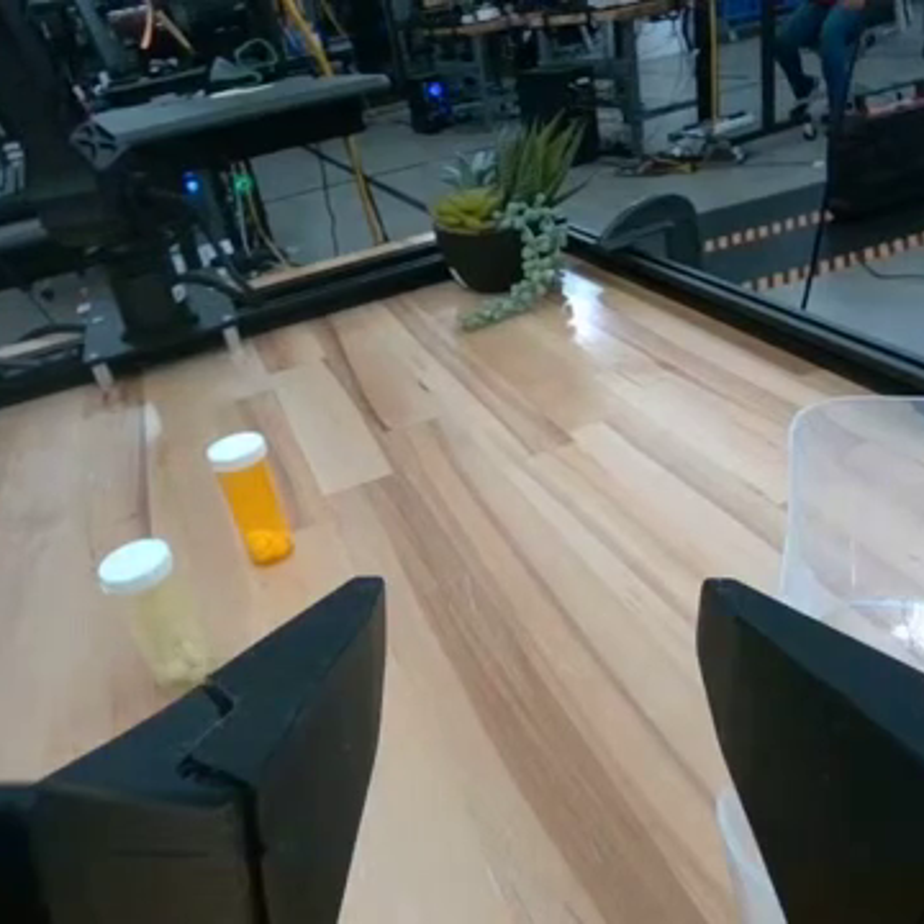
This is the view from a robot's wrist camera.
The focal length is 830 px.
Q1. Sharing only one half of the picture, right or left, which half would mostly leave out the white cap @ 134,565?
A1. right

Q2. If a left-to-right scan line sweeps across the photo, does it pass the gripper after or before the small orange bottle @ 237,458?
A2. after

